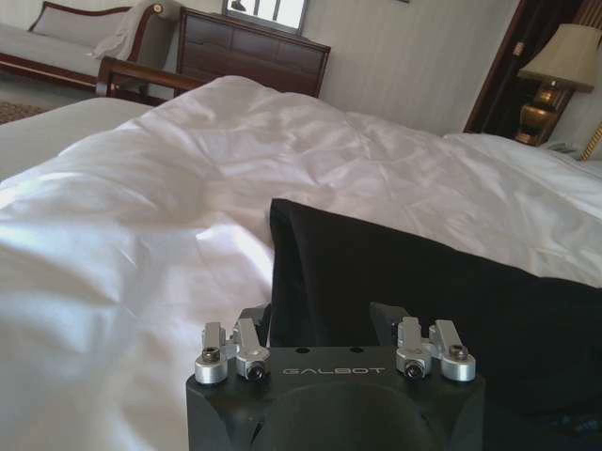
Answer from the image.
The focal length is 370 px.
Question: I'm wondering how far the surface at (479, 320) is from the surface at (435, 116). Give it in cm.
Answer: 370.4 cm

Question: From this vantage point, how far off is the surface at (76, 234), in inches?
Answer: 10.8 in

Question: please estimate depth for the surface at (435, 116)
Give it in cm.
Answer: 366.5 cm

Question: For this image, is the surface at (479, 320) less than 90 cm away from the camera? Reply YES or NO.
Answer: YES

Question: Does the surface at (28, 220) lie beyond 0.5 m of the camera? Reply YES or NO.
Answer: NO

